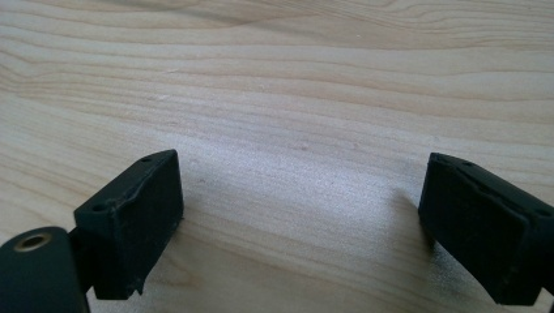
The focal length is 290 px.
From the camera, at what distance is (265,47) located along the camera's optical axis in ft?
0.443

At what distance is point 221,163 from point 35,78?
0.097 metres

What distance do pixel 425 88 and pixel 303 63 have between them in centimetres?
5.5

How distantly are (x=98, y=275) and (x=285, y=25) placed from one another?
5.11 inches

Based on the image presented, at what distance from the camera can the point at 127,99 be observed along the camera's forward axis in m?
0.122

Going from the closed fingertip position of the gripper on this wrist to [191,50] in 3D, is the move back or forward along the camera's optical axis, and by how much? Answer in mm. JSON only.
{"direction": "forward", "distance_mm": 22}

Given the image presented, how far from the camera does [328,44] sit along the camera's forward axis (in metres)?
0.136

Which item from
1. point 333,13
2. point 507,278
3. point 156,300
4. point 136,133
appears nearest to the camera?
point 507,278

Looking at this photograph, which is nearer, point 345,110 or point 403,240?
point 403,240

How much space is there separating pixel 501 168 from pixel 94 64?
0.178 meters

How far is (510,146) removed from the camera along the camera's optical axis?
0.365 ft

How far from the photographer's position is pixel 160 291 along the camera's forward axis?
88 millimetres

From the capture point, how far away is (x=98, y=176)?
106mm

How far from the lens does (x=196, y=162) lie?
4.26 inches

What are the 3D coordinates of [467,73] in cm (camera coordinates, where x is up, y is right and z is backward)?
(3.8, 8.7, -12.8)

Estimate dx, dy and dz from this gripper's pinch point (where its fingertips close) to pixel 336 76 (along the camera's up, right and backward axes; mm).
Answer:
(42, 18, -15)

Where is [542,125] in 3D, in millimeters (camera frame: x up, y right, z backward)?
(13, 109, -116)

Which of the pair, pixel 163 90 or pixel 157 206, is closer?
pixel 157 206

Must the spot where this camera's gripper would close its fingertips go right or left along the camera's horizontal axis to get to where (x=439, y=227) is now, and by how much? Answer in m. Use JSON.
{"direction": "right", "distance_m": 0.037}

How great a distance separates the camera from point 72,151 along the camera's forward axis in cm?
11.0

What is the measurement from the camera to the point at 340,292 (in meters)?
0.088

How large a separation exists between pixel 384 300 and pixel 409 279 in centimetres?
1.1

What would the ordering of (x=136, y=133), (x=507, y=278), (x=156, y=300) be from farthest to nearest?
1. (x=136, y=133)
2. (x=156, y=300)
3. (x=507, y=278)

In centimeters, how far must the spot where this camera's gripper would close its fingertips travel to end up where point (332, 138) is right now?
1.9

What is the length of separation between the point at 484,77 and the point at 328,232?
103 millimetres

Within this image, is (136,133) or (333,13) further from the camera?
(333,13)

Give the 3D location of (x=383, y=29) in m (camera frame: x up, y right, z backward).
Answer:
(0.063, 0.053, -0.141)
